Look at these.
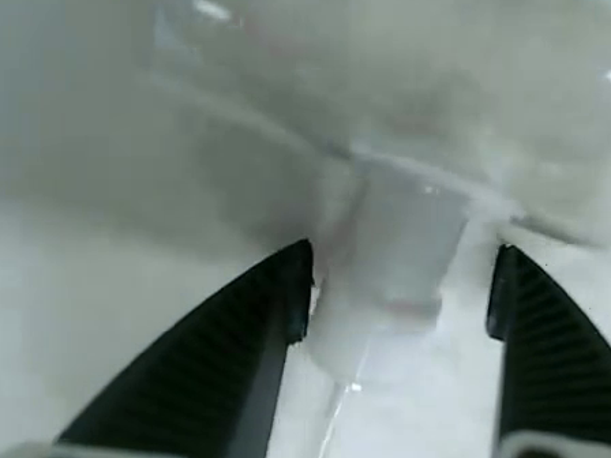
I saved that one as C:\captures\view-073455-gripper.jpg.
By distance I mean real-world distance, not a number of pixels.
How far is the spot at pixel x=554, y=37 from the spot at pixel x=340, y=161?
4.9 cm
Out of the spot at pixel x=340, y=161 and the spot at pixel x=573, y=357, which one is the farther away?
the spot at pixel x=340, y=161
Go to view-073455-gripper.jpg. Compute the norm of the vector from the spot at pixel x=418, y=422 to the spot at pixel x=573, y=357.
6.1 cm
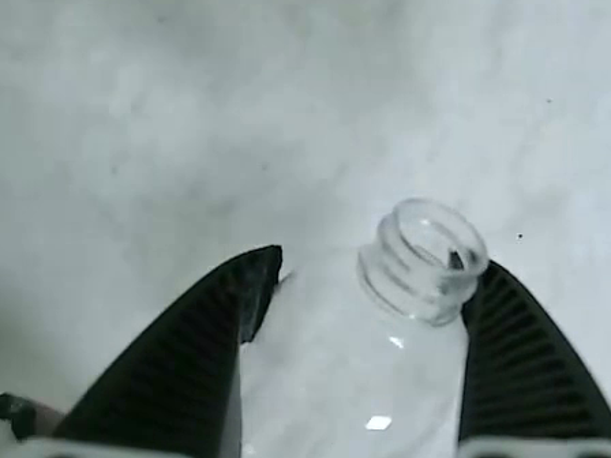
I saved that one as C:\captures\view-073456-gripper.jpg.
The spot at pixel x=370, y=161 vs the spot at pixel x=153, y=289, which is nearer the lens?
the spot at pixel x=370, y=161
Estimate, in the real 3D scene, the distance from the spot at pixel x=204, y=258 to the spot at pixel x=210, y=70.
5.4 cm
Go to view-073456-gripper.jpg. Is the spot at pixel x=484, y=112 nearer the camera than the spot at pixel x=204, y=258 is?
yes
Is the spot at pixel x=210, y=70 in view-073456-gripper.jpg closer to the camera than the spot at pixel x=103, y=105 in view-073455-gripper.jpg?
no
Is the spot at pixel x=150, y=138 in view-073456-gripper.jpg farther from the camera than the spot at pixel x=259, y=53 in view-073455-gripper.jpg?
yes
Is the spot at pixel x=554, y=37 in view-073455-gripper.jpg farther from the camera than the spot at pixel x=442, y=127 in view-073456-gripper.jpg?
no
